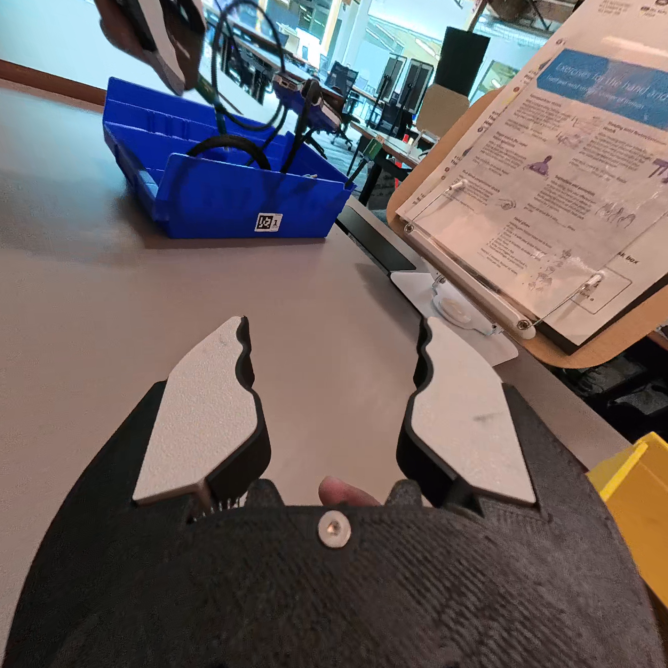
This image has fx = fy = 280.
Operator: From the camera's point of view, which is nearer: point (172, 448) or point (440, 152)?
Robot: point (172, 448)
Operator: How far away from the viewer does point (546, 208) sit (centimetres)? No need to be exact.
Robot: 33
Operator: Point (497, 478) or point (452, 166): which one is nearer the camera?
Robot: point (497, 478)
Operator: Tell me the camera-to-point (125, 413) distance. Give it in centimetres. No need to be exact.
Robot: 20
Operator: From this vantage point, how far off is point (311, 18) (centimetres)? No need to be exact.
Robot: 490
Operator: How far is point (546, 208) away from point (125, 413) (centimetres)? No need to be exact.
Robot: 47
